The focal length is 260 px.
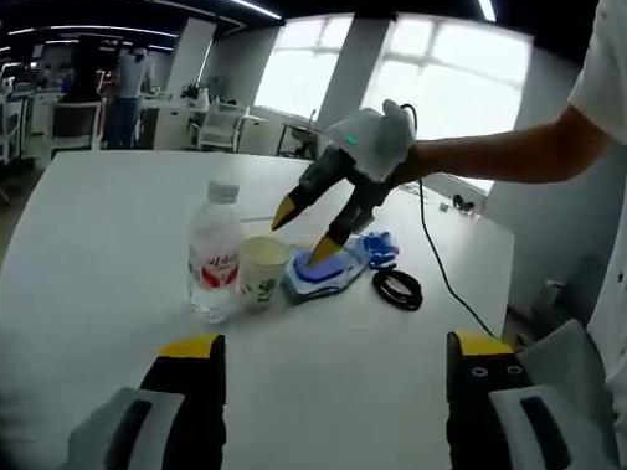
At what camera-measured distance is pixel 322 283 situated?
0.434m

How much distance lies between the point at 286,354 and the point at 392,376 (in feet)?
0.457

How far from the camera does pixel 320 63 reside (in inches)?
127.15

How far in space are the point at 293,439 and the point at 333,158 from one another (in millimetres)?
305

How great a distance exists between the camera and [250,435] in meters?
0.183

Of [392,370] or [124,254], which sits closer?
[392,370]

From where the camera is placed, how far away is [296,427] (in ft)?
0.670

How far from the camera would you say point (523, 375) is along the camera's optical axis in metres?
0.060

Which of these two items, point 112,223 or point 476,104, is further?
point 476,104

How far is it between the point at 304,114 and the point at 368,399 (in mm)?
3818

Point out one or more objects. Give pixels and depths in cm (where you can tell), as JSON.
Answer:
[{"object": "blue-and-white wipes pack", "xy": [319, 274], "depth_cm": 44.6}, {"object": "clear water bottle", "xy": [215, 256]}, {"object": "paper cup", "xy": [261, 268], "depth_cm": 31.1}, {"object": "black cable coil", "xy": [400, 288]}, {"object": "white table", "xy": [93, 212]}]

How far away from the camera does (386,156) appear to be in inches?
9.24

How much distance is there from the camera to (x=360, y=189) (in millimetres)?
289

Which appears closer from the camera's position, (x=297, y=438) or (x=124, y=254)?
(x=297, y=438)

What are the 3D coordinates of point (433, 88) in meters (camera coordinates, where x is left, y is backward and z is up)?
(-1.257, -2.237, 1.557)

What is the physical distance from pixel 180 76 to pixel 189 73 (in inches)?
8.55

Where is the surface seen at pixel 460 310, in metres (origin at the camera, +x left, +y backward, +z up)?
(-0.300, -0.464, -0.162)

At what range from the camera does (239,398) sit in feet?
0.713
